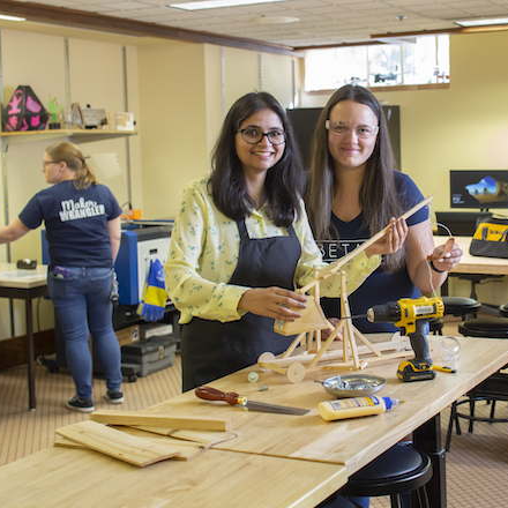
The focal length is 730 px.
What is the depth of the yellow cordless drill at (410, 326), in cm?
192.4
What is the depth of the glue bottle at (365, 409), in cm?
161.7
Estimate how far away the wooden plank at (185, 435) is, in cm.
152.8
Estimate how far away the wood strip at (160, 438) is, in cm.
148.3
